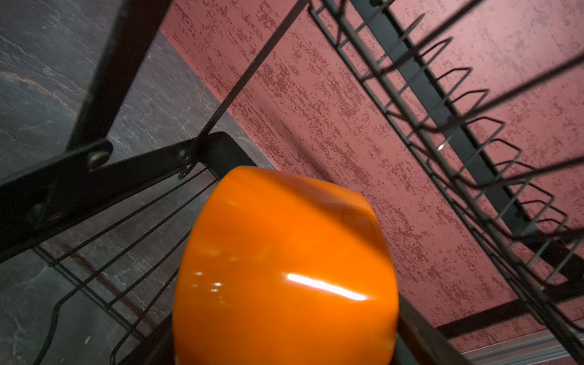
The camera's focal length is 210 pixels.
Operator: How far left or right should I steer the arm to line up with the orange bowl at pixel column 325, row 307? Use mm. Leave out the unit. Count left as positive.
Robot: -10
